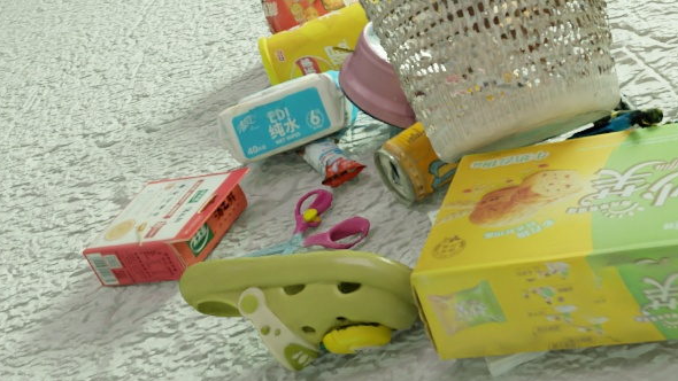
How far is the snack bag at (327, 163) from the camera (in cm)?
99.7
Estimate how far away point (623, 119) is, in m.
0.81
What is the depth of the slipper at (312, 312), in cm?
75.1
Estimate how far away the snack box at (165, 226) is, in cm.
96.3
